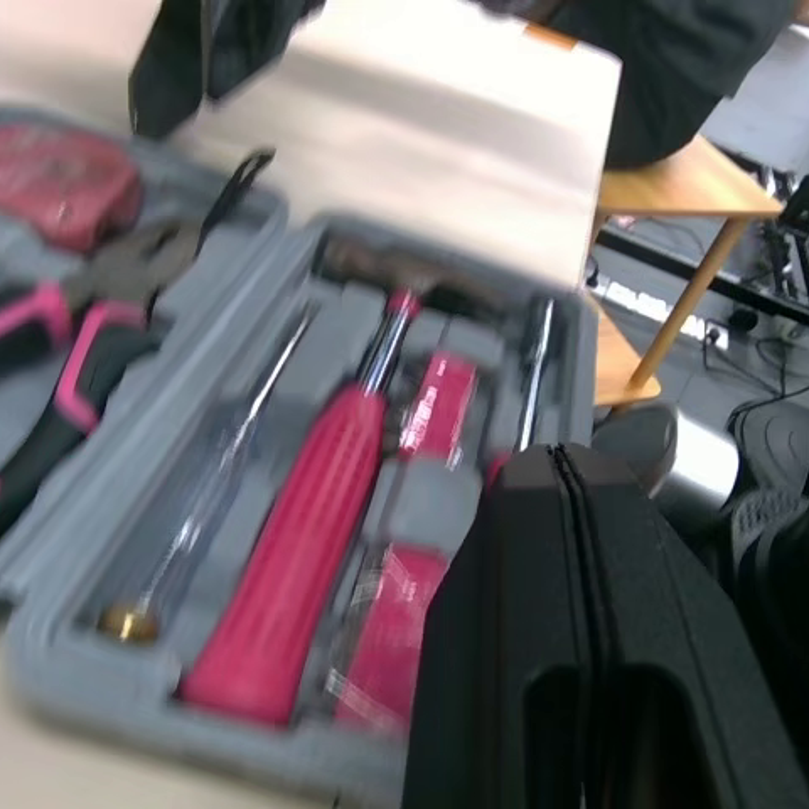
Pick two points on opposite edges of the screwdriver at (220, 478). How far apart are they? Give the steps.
Actual span ≈ 1.3 cm
Edges: (195, 463), (236, 488)
Apparent span = √((236 - 195)² + (488 - 463)²) = 48 px
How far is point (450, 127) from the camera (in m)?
0.390
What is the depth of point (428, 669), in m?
0.063
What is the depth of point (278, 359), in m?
0.208
